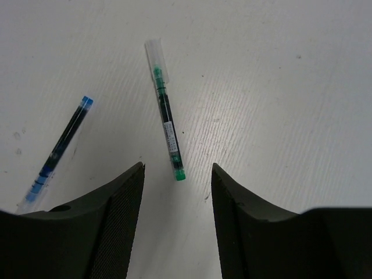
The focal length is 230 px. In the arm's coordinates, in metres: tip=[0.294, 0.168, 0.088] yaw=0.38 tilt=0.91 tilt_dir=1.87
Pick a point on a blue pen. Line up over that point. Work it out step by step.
Blue pen: at (58, 150)
Where the gripper would land: (171, 160)
Offset right in the image ~ -0.108 m
Offset up in the image ~ 0.009 m
Image right, in the arm's axes = (cos(yaw), sin(yaw)) = (cos(0.38), sin(0.38)) = (0.929, 0.371)
Image up, in the arm's axes = (-sin(yaw), cos(yaw)) = (-0.371, 0.929)
Move = offset right * image right + offset up * image up = -0.108 * (0.929, 0.371) + 0.009 * (-0.371, 0.929) = (-0.104, -0.032) m
New position = tip + move = (0.294, 0.168) + (-0.104, -0.032) = (0.190, 0.136) m
Length of the move = sqrt((-0.104)**2 + (-0.032)**2) = 0.109 m
Lined up to begin with (within 0.02 m)? 0.109 >= 0.02, so no
